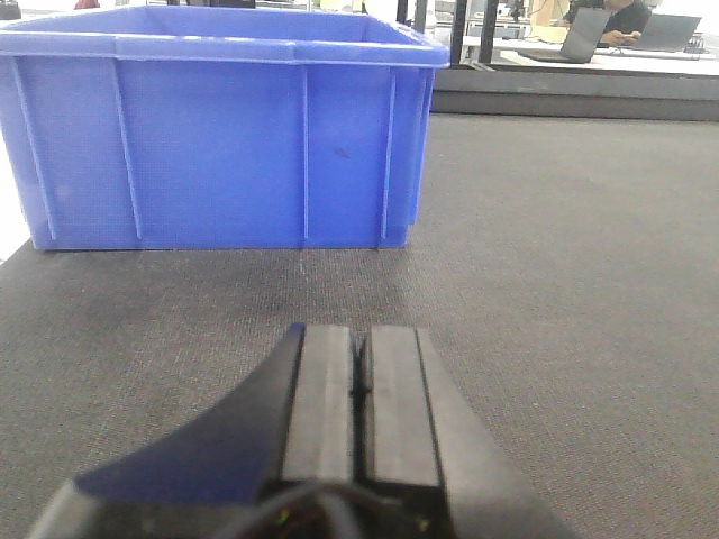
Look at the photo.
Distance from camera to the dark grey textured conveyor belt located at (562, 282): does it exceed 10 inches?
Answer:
Yes.
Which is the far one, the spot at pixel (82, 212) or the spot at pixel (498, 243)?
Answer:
Given the spot at pixel (82, 212) and the spot at pixel (498, 243), the farther one from the lens is the spot at pixel (498, 243).
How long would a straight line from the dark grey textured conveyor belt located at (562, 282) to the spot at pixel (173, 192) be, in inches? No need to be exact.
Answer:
As the crow flies, the dark grey textured conveyor belt located at (562, 282) to the spot at pixel (173, 192) is 13 inches.
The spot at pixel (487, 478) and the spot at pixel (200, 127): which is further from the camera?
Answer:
Between the spot at pixel (487, 478) and the spot at pixel (200, 127), the more distant from the lens is the spot at pixel (200, 127).
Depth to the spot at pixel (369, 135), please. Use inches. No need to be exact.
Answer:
The spot at pixel (369, 135) has a depth from the camera of 18 inches.
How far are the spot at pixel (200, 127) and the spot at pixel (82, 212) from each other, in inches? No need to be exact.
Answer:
The spot at pixel (82, 212) lies at a distance from the spot at pixel (200, 127) of about 5 inches.
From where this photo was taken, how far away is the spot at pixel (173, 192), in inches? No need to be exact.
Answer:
The camera is separated from the spot at pixel (173, 192) by 17 inches.
